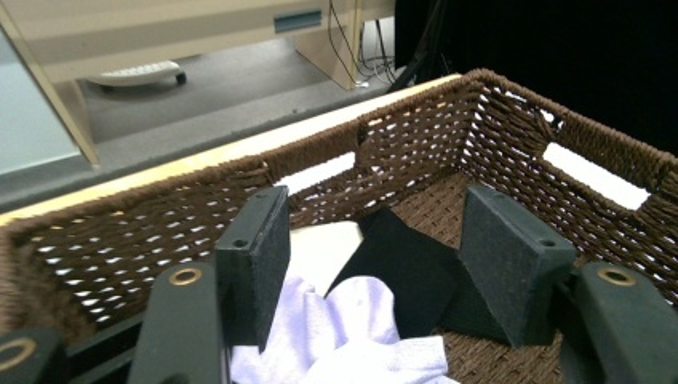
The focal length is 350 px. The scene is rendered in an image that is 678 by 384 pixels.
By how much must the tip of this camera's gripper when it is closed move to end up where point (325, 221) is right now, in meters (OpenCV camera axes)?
(-0.022, 0.021, 0.201)

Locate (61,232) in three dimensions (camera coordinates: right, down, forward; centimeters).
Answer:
(-15.5, 2.3, 19.3)

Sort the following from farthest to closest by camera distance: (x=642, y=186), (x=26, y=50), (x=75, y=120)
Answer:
(x=75, y=120), (x=26, y=50), (x=642, y=186)

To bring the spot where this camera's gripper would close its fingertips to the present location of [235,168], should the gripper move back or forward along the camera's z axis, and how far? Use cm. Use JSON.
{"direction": "forward", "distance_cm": 12.1}

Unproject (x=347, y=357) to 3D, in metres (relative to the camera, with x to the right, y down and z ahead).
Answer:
(0.006, 0.104, 0.215)

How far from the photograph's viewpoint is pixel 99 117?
1.550m

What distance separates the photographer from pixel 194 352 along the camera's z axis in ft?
0.166

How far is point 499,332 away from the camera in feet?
0.846

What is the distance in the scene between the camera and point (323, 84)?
1.825 meters

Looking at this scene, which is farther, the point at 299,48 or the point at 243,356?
the point at 299,48

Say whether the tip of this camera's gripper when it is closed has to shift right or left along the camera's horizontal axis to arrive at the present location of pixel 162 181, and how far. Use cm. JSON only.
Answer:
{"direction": "left", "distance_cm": 12.0}

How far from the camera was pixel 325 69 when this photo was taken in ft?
6.260

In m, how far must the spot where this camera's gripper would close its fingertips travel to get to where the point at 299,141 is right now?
0.155

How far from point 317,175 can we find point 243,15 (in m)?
1.279

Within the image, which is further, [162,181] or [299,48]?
[299,48]

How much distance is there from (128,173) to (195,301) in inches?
57.24

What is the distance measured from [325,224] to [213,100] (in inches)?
61.62

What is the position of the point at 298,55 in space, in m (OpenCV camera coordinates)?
(-0.237, -0.817, 2.074)

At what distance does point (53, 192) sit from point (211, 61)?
1.107 m

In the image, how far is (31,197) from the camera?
3.915 feet

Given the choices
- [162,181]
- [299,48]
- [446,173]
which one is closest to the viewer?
[162,181]

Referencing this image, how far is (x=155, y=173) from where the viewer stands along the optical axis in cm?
38.8

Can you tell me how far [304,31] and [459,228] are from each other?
54.43 inches

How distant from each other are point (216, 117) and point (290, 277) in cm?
146.7

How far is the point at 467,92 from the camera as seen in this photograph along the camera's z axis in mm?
329

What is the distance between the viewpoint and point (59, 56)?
1.120 m

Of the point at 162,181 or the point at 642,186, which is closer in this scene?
the point at 162,181
